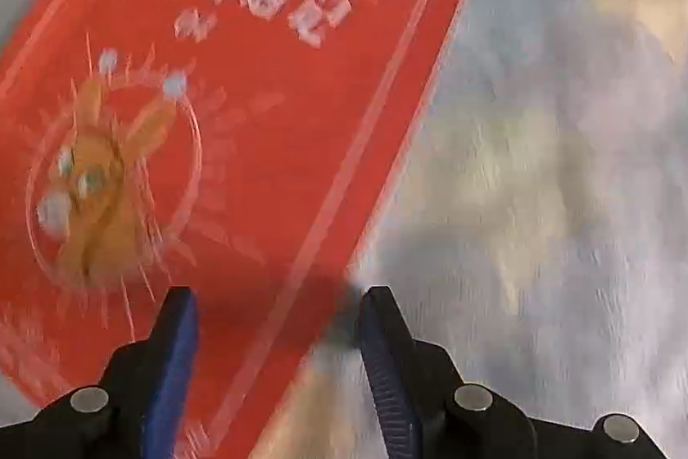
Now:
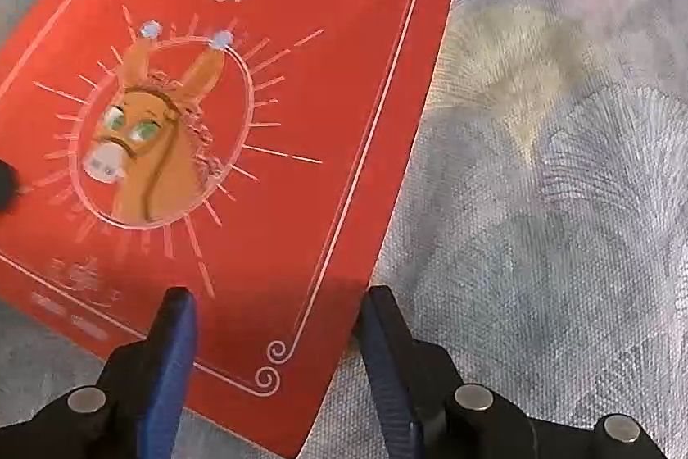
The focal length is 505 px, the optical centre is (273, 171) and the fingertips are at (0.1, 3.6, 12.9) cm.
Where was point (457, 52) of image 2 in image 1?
[457, 156]
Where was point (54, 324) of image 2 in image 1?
[2, 367]
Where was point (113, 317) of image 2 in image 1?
[54, 376]
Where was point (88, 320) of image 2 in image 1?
[32, 373]
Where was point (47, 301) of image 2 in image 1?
out of view
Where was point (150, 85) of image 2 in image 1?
[100, 128]
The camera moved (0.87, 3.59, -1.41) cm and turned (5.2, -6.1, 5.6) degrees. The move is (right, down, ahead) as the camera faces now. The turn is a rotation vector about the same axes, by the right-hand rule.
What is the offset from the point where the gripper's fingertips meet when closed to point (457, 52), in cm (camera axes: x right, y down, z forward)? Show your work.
In image 1: (457, 156)
Lens distortion: large, but it has little effect on this depth
With the camera's turn undone = (457, 156) rotated by (-5.2, 6.1, -5.6) degrees = (520, 181)
Shift in y = 181 - 52 = 129 px
Pixels from centre = 181 - 171 = 10 px
Depth = (focal length * move down - pixels from centre * move ahead) / shift = (505 * 3.59 - 10 * (-1.41)) / 129 = (1812.95 - (-14.1)) / 129 = 1827.05 / 129 = 14.2 cm
Right of the camera ≈ 5.5 cm
Down from the camera ≈ -3.6 cm
From the fingertips = (right, down, depth) - fingertips = (5.5, -3.6, 14.2) - (0.1, 3.6, 12.9) = (5.4, -7.2, 1.3) cm
Between the fingers? no
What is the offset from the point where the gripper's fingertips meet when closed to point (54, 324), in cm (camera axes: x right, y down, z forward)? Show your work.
In image 1: (2, 367)
Lens distortion: too large to triangulate
Estimated depth ≈ 13.6 cm
Right of the camera ≈ -6.6 cm
Down from the camera ≈ 4.6 cm
From the fingertips = (right, down, depth) - fingertips = (-6.6, 4.6, 13.6) - (0.1, 3.6, 12.9) = (-6.7, 1.0, 0.7) cm
Between the fingers? no
